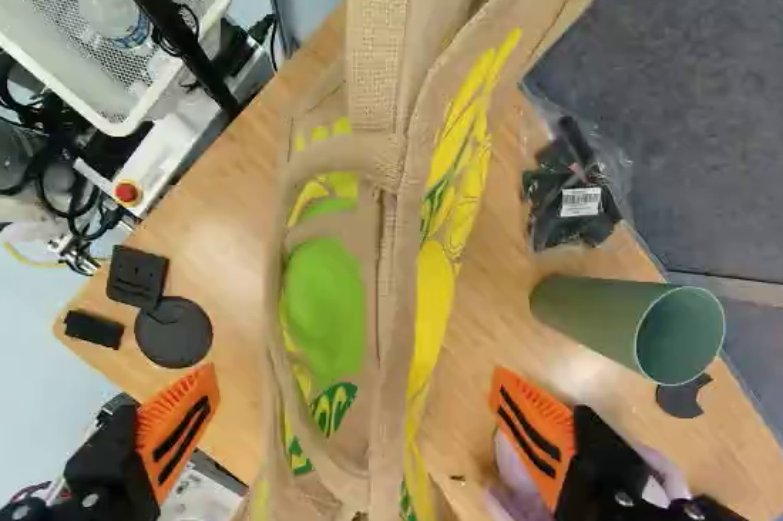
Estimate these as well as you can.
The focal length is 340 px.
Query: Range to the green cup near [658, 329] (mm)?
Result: 341
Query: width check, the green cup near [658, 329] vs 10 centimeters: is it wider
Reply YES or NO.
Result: NO.
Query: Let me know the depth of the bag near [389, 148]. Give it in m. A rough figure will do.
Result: 0.13
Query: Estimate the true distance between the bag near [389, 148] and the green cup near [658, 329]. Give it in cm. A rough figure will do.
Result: 38
